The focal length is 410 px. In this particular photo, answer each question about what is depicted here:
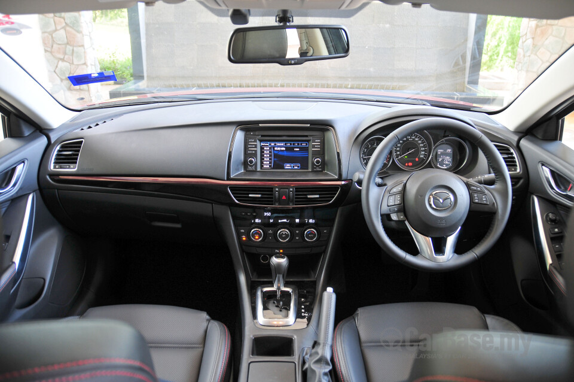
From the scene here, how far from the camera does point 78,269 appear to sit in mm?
2645

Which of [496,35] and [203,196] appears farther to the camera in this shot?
[496,35]

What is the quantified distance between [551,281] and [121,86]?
9.63 ft

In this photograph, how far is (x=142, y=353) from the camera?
0.85 m

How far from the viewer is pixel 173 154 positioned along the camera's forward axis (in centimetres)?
226

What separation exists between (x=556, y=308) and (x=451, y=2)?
62.2 inches

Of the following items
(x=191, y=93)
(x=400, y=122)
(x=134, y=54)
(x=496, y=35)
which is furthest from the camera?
(x=134, y=54)

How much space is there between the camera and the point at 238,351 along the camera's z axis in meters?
2.23

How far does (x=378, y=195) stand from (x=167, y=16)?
4.24 metres

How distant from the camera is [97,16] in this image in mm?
3957

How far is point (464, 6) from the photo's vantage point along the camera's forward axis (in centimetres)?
129

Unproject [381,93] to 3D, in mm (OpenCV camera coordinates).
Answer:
(614, -633, 2670)

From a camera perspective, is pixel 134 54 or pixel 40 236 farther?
pixel 134 54

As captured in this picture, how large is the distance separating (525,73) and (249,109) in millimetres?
2015

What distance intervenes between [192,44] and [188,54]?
135mm

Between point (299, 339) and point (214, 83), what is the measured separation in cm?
201

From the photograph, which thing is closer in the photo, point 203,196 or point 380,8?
point 203,196

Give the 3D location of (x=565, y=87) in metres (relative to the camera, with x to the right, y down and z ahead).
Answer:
(1.30, -0.49, 1.93)

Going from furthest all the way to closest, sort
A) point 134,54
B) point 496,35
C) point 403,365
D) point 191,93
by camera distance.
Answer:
point 134,54 > point 496,35 > point 191,93 > point 403,365

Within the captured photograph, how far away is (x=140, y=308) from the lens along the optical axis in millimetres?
2037

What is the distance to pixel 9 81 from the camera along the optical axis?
6.83 feet

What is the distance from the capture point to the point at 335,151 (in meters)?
2.20

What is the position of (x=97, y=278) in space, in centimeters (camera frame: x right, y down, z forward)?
(-128, 59, 279)
